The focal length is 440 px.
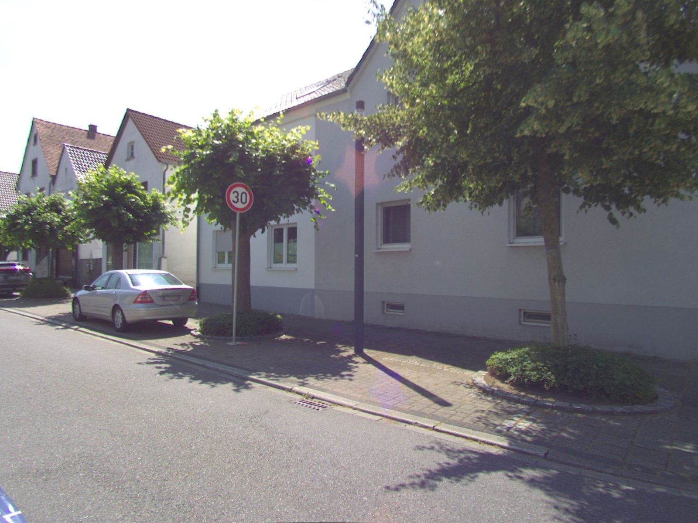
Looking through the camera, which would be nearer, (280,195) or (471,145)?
(471,145)

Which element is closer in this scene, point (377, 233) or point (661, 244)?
point (661, 244)

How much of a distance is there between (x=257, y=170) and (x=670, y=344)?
8101mm

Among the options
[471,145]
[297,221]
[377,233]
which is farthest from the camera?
[297,221]

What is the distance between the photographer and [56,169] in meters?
28.8

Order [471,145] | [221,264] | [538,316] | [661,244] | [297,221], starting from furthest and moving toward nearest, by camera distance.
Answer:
1. [221,264]
2. [297,221]
3. [538,316]
4. [661,244]
5. [471,145]

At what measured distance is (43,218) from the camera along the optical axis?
18129mm

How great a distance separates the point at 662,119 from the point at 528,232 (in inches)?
239

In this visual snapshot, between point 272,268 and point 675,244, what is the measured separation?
10.6 metres

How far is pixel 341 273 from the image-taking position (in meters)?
12.2

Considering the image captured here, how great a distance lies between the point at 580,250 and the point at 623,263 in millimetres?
706

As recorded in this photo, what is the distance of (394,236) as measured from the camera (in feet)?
38.7

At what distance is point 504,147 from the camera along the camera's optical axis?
4575 millimetres

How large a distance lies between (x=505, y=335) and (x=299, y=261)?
6.51 meters

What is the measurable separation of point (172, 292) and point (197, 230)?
11.3 metres

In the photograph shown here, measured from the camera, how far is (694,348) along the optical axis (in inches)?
298

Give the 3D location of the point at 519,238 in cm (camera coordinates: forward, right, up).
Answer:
(943, 358, 48)

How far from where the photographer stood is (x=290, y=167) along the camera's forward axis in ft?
30.0

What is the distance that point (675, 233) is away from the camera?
7.69m

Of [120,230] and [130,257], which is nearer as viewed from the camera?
[120,230]

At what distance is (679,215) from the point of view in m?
7.68

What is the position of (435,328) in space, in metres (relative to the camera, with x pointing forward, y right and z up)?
(10.46, 2.02, -1.54)

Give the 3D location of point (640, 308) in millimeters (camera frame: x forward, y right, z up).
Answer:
(8011, 5114, -803)
